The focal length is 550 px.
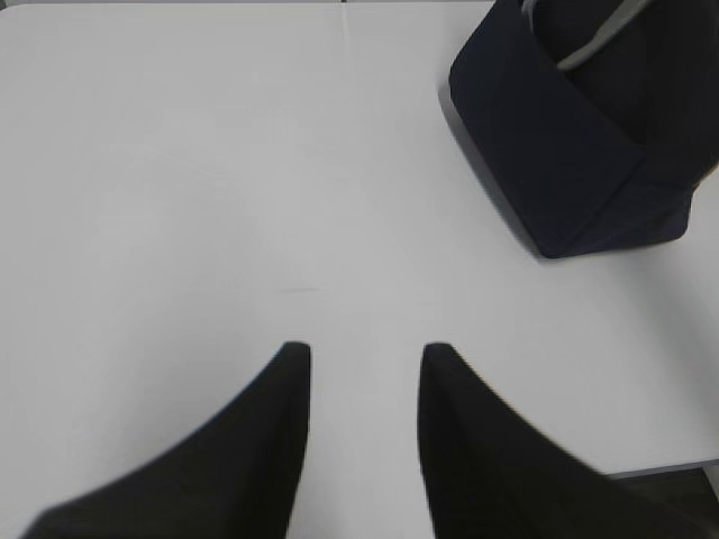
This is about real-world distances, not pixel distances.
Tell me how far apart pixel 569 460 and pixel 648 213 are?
38.7cm

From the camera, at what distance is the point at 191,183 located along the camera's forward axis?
49.3 cm

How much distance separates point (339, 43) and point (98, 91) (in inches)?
10.56

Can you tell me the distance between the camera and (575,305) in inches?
17.04

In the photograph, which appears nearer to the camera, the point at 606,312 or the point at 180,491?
the point at 180,491

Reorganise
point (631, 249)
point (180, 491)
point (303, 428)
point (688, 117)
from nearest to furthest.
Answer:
1. point (180, 491)
2. point (303, 428)
3. point (688, 117)
4. point (631, 249)

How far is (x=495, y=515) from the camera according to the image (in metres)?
0.064

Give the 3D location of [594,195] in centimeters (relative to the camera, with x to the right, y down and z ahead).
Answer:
(16.8, -3.9, 39.8)

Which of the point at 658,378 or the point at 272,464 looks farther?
the point at 658,378

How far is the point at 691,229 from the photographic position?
48.9 centimetres

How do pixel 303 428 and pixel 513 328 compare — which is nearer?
pixel 303 428

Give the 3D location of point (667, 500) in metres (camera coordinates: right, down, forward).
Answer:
(0.192, 0.155, 0.347)

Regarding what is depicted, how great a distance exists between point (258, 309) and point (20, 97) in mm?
356

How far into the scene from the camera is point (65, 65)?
1.941ft

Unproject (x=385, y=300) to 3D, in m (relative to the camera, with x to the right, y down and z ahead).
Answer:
(0.021, 0.038, 0.427)

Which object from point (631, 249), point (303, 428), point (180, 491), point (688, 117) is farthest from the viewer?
point (631, 249)

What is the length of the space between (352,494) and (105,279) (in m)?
0.245

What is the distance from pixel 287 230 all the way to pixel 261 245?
2.6cm

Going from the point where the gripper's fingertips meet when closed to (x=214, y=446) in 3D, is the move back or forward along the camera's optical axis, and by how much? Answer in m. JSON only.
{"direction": "back", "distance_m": 0.045}

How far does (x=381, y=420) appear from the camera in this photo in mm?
368

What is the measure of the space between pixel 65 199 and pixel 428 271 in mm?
312

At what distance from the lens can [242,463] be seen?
7.1cm

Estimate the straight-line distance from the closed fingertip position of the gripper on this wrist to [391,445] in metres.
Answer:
0.256

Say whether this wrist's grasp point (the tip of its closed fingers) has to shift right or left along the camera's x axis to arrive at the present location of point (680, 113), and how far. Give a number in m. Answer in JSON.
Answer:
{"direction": "right", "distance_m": 0.193}

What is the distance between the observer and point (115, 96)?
56.5 centimetres

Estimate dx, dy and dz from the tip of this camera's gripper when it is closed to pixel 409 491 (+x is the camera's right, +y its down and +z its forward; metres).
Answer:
(0.029, 0.116, 0.221)

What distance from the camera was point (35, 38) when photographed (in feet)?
2.033
